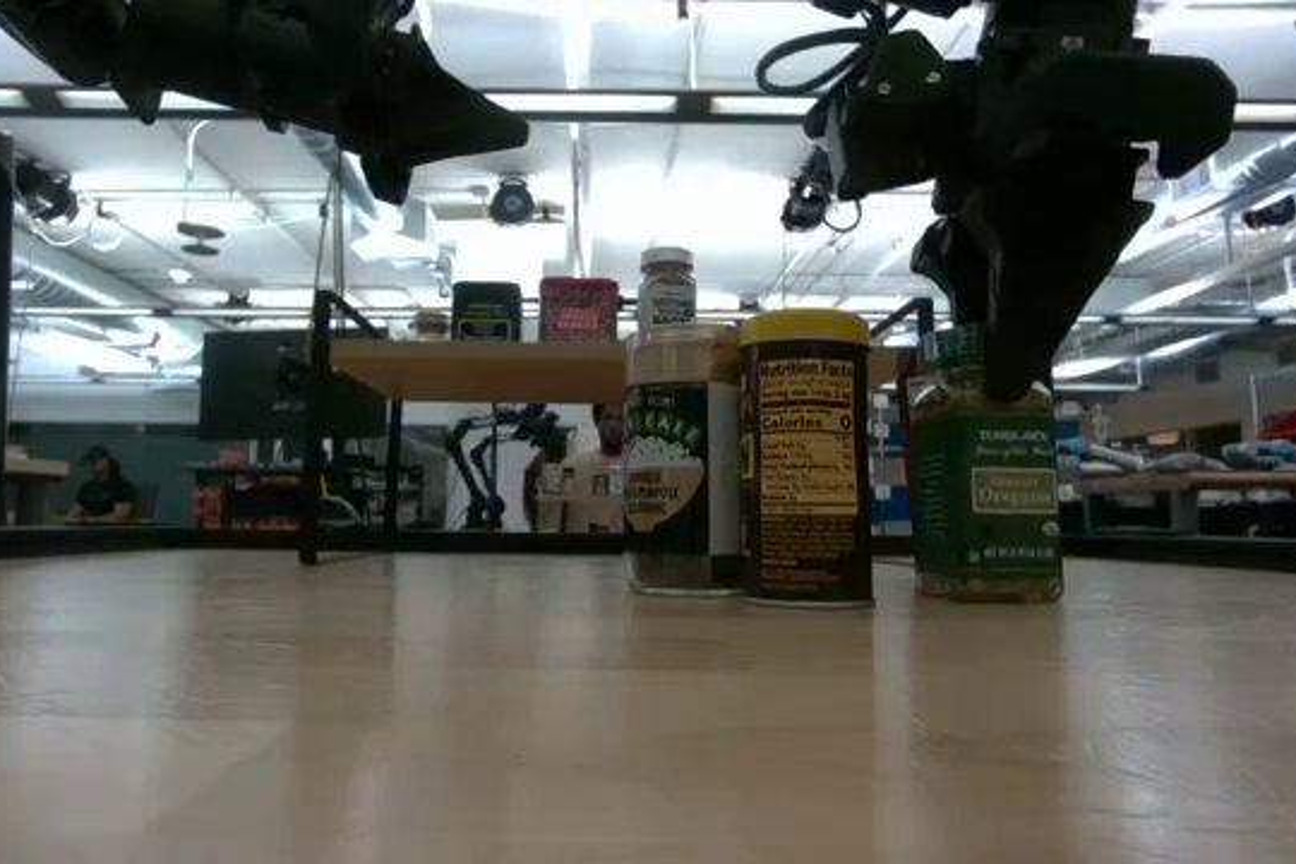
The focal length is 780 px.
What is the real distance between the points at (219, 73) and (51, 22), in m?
0.080
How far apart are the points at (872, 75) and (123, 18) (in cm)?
39.6
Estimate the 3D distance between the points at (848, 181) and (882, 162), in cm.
1.9
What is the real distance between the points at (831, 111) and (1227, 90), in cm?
13.6
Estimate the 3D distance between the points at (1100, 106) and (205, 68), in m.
0.411
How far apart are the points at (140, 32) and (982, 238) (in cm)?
41.9
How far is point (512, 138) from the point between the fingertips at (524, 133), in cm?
1.0
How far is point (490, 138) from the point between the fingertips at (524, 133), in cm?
2.1
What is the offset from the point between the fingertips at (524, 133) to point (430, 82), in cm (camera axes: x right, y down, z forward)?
-5.0, -2.0, -2.1
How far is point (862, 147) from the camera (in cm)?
31.6
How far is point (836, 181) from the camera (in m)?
0.344
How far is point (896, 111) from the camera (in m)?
0.300
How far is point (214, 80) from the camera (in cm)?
41.7
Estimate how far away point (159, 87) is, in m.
0.433
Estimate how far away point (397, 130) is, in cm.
42.0
